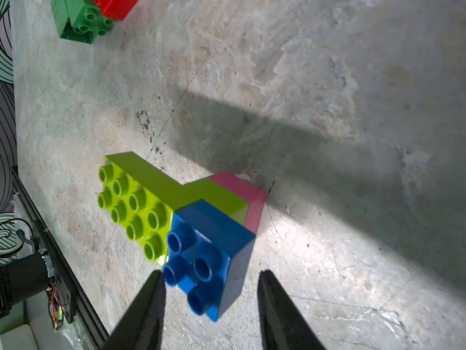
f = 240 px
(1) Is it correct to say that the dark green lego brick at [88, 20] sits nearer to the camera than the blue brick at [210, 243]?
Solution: no
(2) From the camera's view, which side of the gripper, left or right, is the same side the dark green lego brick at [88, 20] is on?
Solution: left
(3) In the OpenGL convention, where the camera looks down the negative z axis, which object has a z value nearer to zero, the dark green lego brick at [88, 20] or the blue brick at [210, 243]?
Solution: the blue brick
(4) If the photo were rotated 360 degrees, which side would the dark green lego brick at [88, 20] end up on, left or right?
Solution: left
